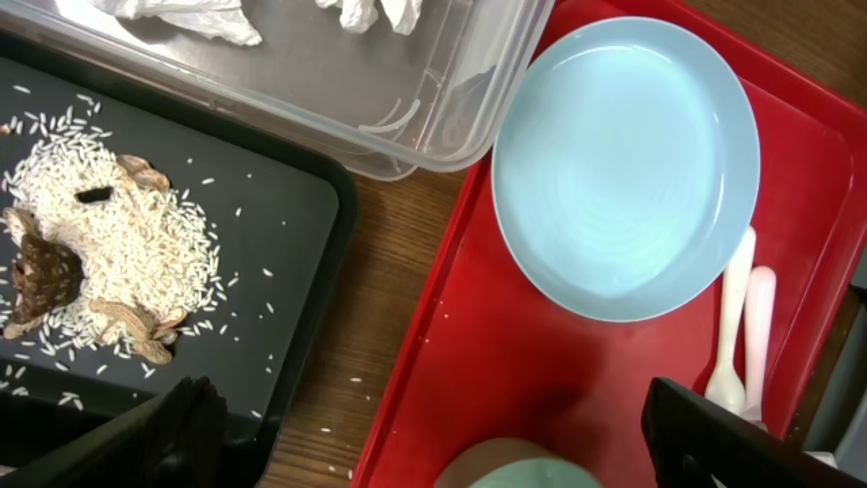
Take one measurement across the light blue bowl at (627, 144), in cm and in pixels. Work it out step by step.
Actual size ~ 18.8 cm
Opposite edges: (559, 304), (694, 35)
Apparent size = sqrt((694 - 559)**2 + (304 - 35)**2) = 301 px
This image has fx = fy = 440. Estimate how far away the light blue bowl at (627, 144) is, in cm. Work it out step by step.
Distance = focal length * actual size / apparent size = 440 * 18.8 / 301 = 27.5 cm
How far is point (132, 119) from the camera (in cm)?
22.7
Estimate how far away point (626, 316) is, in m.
0.29
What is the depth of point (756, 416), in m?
0.32
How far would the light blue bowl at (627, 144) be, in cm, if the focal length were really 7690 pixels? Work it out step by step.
Distance = focal length * actual size / apparent size = 7690 * 18.8 / 301 = 480.3 cm
